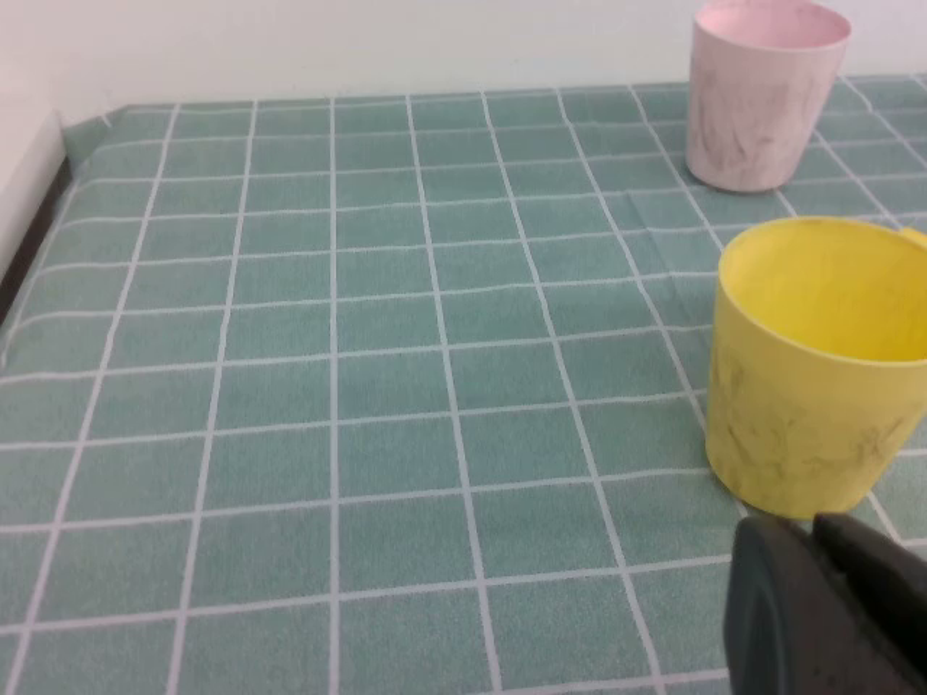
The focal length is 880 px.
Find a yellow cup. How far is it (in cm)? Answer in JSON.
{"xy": [820, 364], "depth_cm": 25.9}
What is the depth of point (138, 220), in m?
0.48
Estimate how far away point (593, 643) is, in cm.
28.6
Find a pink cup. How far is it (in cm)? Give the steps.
Location: (761, 91)
Edges: (690, 92), (827, 98)
Size in the image = √((827 − 690)² + (98 − 92)²) = 137 px
Physical size ≈ 7.0 cm
Distance from the camera = focal length × physical size / size in the image = 880 × 7.0 / 137 = 45.0 cm
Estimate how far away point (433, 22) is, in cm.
57.5
